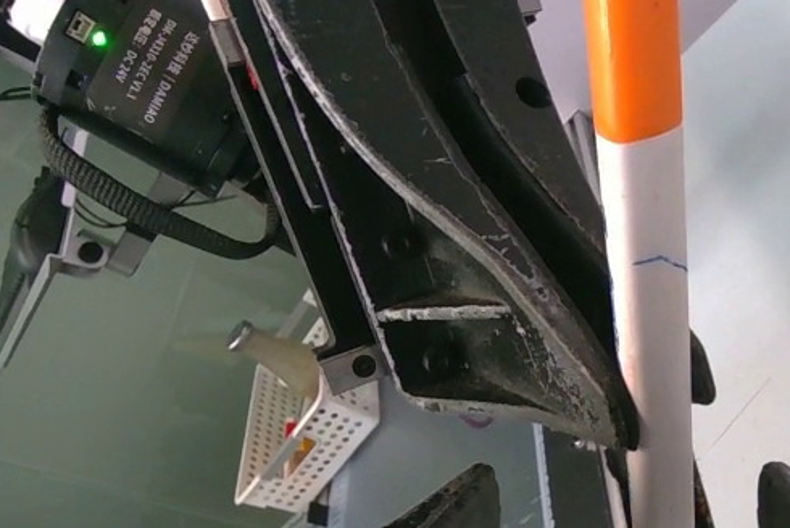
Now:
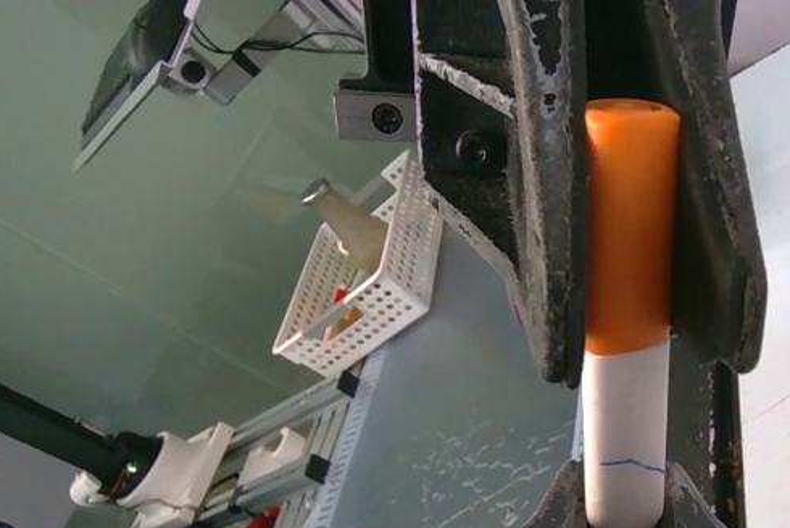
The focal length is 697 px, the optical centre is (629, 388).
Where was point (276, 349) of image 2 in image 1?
[238, 499]
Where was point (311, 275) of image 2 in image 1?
[259, 415]
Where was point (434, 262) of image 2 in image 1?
[375, 376]
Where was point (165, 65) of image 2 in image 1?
[54, 257]
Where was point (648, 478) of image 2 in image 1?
moved
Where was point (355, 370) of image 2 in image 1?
[322, 498]
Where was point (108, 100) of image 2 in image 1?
[11, 301]
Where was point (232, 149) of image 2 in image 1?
[156, 310]
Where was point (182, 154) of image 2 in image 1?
[107, 328]
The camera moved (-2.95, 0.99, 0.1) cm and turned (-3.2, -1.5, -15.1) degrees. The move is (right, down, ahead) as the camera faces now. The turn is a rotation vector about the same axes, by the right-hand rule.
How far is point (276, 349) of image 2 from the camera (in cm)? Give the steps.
Match in image 1: (238, 499)
Lens distortion: small
With the camera's turn undone = (238, 499) rotated by (3.2, 1.5, 15.1) degrees = (253, 357)
Parallax in x = 253 − 276 = -23 px
Pixels from centre = 253 − 629 = -376 px
Depth = (focal length × move right − pixels from centre × move ahead) / parallax = (697 × (-2.95) − (-376) × 0.1) / (-23) = (-2056.15 − (-37.6)) / (-23) = -2018.55 / (-23) = 87.8 cm
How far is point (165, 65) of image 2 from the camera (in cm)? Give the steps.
Match in image 1: (54, 257)
Lens distortion: too large to triangulate
Depth by eye ≈ 65.3 cm
